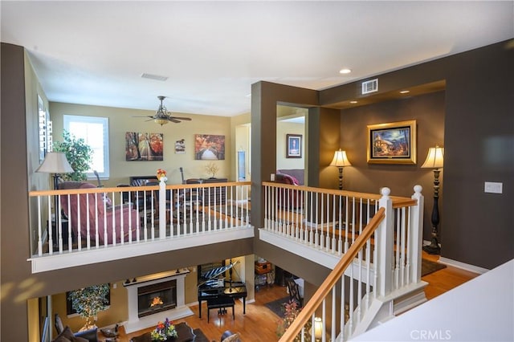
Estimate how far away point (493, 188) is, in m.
3.219
